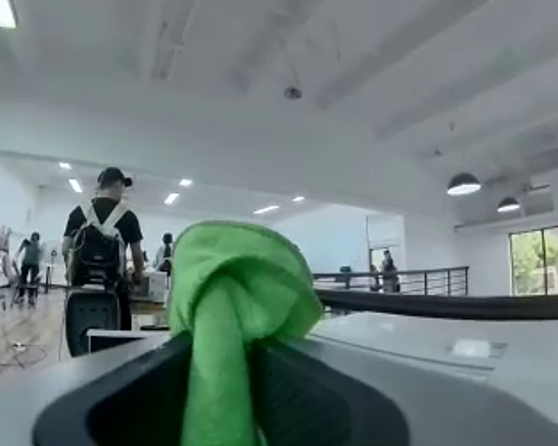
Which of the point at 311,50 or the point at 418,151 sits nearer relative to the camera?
the point at 311,50

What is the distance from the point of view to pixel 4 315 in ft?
8.426

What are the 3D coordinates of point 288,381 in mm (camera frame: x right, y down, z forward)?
(5, 52, 82)

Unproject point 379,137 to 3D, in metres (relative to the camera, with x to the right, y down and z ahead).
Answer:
(1.909, -1.548, 4.824)

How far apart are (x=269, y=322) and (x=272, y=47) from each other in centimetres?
341.2

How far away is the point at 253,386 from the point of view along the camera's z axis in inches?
3.96

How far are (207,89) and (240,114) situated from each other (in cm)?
59.6

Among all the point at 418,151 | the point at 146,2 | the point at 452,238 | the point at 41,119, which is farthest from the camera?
the point at 452,238

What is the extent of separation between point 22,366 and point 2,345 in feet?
2.155

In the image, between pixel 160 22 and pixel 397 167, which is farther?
pixel 397 167

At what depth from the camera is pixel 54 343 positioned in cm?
224.6

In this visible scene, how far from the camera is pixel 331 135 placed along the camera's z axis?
4381 mm

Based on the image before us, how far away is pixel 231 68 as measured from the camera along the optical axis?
3.064 meters

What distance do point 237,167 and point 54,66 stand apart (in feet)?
9.199

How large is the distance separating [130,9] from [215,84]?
1582 mm

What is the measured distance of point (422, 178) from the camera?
548.4 centimetres

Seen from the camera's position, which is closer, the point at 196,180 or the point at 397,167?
the point at 196,180

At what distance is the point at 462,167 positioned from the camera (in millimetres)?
4825

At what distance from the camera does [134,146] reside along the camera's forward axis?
111.27 inches

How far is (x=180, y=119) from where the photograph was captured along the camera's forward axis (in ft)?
10.283

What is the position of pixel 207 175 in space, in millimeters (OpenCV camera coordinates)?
(-941, -636, 3382)

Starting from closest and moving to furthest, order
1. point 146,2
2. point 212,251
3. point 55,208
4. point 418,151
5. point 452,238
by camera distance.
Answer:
point 212,251
point 146,2
point 55,208
point 418,151
point 452,238

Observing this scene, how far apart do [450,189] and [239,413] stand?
14.667ft
